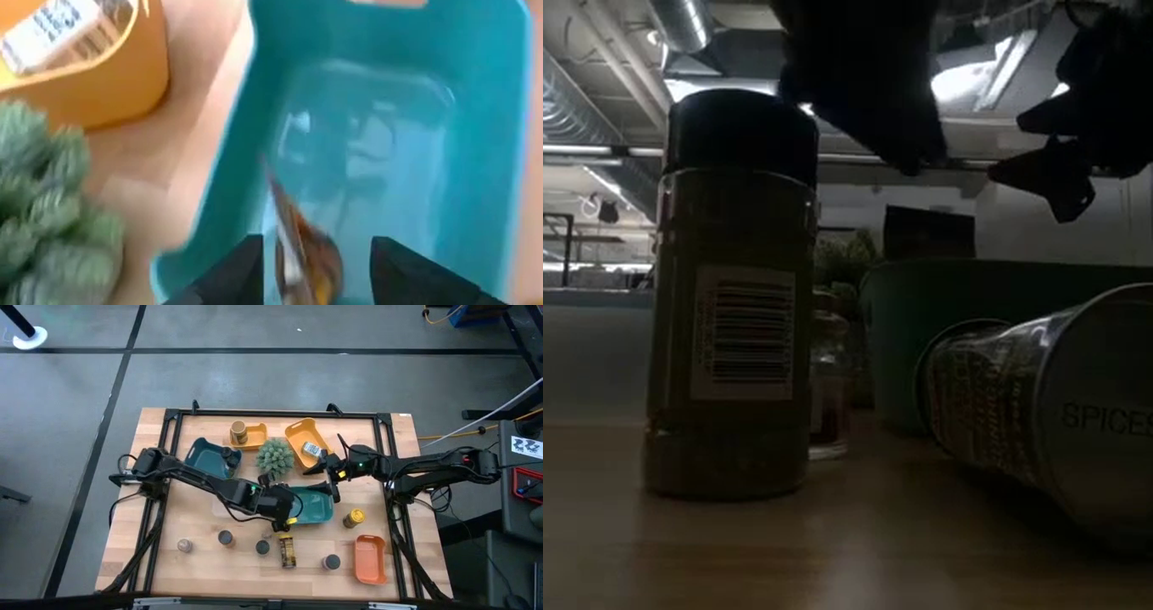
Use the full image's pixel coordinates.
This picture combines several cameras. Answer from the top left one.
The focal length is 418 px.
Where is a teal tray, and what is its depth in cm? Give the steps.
Position in the image: (497, 101)
Edges: (230, 116), (517, 217)
Size in pixels = sqrt((517 - 230)^2 + (217 - 116)^2) = 304 px
True size ≈ 15.1 cm
Depth = focal length * true size / size in pixels = 418 * 15.1 / 304 = 20.8 cm
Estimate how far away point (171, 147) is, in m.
0.299
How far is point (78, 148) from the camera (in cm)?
20.6
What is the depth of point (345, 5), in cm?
24.9
